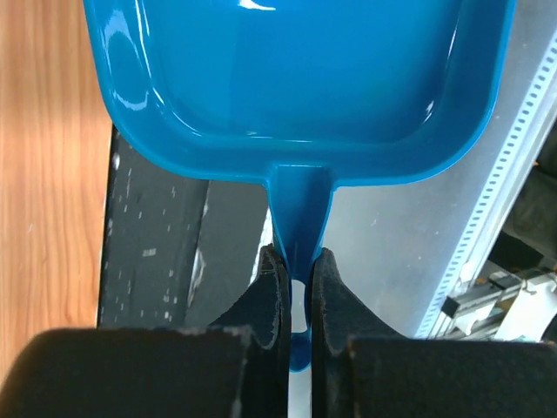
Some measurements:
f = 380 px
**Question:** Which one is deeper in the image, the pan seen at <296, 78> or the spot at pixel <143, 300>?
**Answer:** The spot at pixel <143, 300> is further.

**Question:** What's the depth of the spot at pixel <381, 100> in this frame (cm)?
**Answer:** About 12.6cm.

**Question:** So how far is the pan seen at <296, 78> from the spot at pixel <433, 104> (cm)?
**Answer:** Somewhere around 4.8cm.

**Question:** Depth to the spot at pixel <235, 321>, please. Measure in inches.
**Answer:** Roughly 3.1in.

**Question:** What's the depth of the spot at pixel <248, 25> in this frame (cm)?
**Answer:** I'd estimate 12.1cm.

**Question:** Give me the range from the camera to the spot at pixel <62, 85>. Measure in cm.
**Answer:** Maybe 20.5cm.

